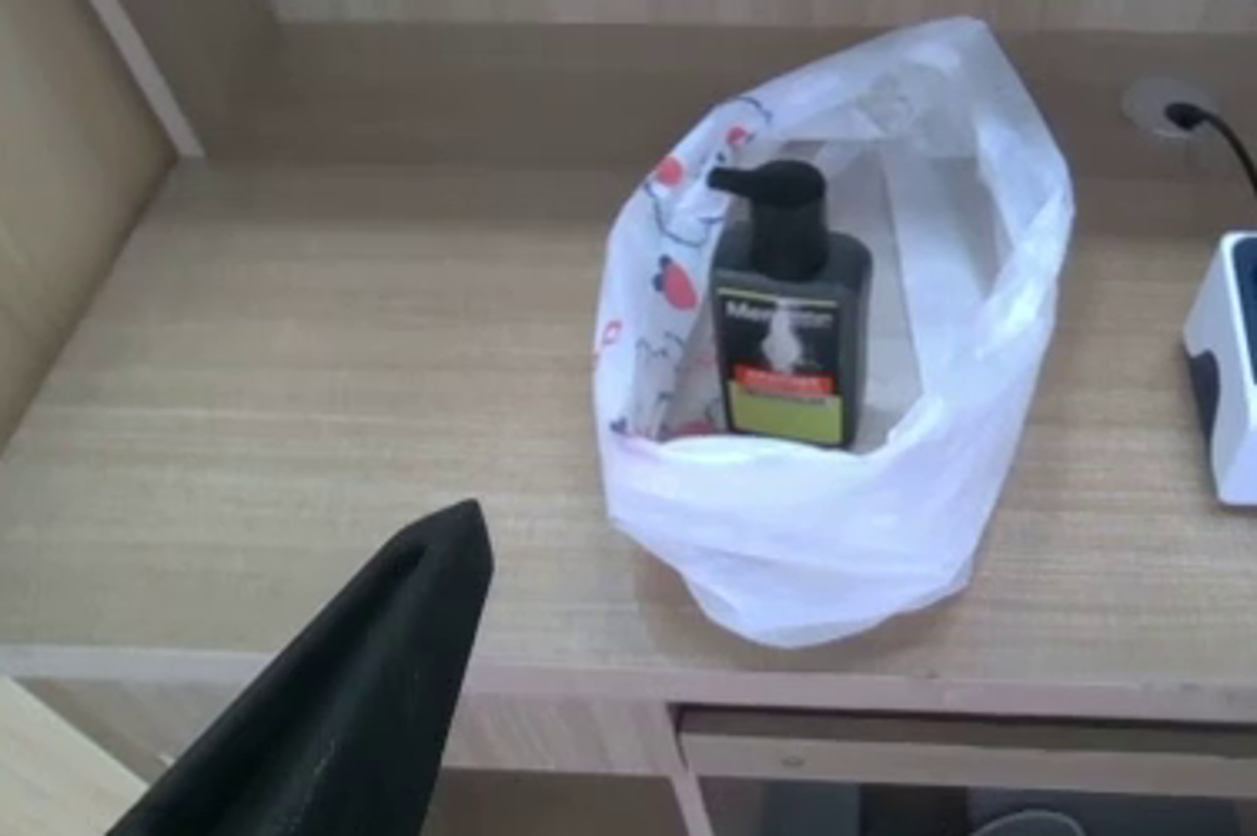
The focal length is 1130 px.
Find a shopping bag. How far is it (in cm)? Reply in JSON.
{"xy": [844, 530], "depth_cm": 40.4}
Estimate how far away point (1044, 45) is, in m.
0.692
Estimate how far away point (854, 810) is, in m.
1.153
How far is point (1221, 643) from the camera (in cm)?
45.5
